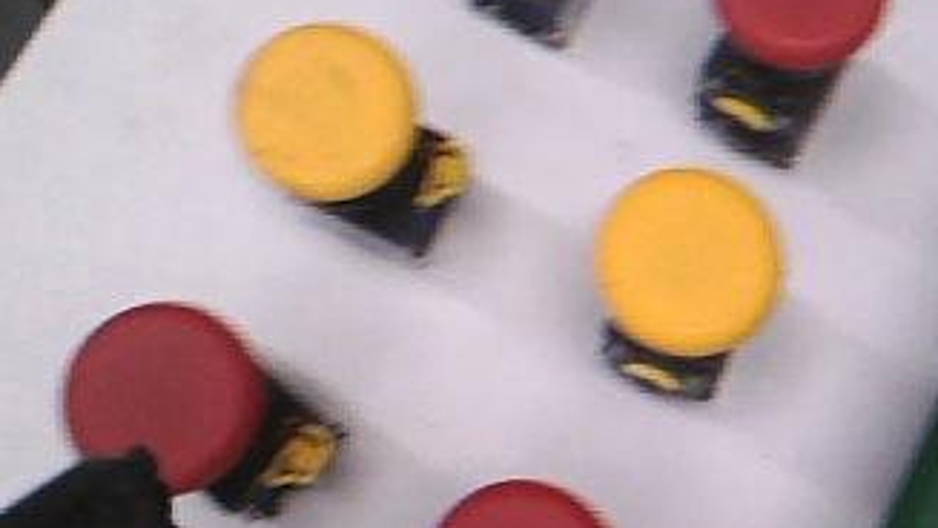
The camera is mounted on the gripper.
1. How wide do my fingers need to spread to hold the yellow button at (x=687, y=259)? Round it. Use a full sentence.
The yellow button at (x=687, y=259) measures 0.04 meters across.
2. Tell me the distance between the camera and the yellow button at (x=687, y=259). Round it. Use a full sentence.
Measured from the camera, the yellow button at (x=687, y=259) is 0.28 meters away.
